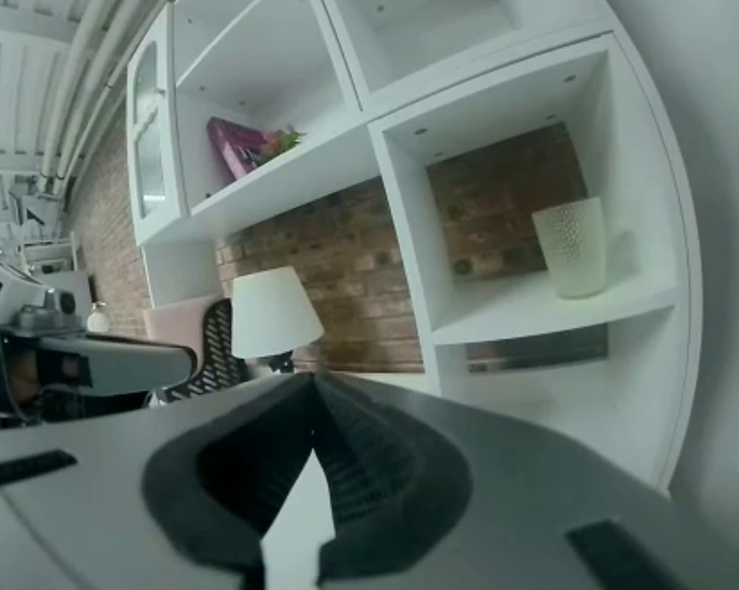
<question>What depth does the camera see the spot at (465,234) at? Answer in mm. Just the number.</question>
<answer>549</answer>
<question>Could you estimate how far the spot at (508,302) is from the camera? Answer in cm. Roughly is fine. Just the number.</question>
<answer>34</answer>
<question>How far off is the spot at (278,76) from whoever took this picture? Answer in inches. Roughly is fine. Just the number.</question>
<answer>19</answer>
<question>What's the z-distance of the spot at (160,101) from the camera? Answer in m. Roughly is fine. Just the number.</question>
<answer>0.39</answer>
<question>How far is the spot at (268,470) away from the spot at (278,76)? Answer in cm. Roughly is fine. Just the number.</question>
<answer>72</answer>
